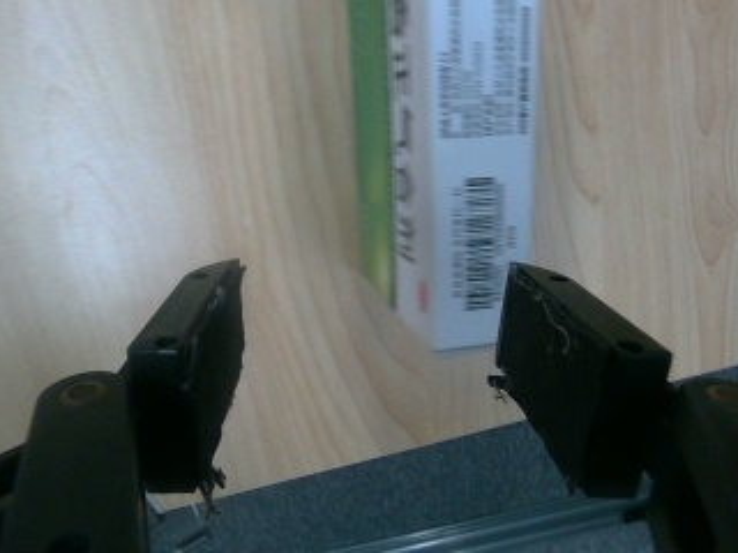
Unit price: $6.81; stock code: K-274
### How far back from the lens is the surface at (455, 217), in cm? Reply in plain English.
The surface at (455, 217) sits 13.7cm from the camera.

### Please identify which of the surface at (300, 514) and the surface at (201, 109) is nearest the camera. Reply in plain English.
In the comparison between the surface at (300, 514) and the surface at (201, 109), the closer to the camera is the surface at (201, 109).

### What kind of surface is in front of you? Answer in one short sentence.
It is a light surface with a wood-grain pattern.

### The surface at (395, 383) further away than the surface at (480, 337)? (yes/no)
Yes

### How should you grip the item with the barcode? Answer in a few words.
Gently by its sides, without crushing it.

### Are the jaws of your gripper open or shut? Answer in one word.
Open

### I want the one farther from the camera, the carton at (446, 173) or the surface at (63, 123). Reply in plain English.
In this photo, of the carton at (446, 173) and the surface at (63, 123), the more distant one is the surface at (63, 123).

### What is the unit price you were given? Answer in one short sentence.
The unit price is $6.81.

